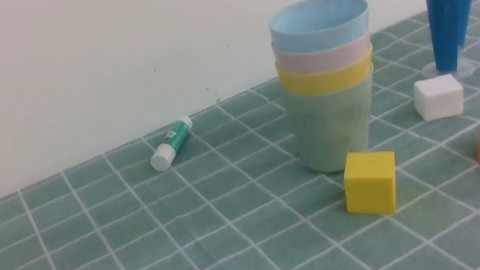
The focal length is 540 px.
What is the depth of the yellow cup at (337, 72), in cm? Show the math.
Actual size ≈ 7.3 cm
Endpoints: (281, 84), (371, 66)
Size in pixels = √((371 − 281)² + (84 − 66)²) = 92 px
Distance from the camera = focal length × actual size / size in pixels = 540 × 7.3 / 92 = 42.8 cm
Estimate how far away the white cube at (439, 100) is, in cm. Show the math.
Actual size ≈ 3.9 cm
Endpoints: (435, 77), (443, 117)
Size in pixels = √((443 − 435)² + (117 − 77)²) = 41 px
Distance from the camera = focal length × actual size / size in pixels = 540 × 3.9 / 41 = 51.4 cm
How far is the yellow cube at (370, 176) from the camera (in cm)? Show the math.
Actual size ≈ 4.8 cm
Endpoints: (370, 152), (370, 213)
Size in pixels = 213 − 152 = 61 px
Distance from the camera = focal length × actual size / size in pixels = 540 × 4.8 / 61 = 42.5 cm
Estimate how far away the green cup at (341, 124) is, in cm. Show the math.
Actual size ≈ 6.7 cm
Endpoints: (294, 134), (370, 119)
Size in pixels = √((370 − 294)² + (134 − 119)²) = 77 px
Distance from the camera = focal length × actual size / size in pixels = 540 × 6.7 / 77 = 47.0 cm
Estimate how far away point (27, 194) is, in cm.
57.8
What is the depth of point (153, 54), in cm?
59.7
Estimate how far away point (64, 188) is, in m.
0.573
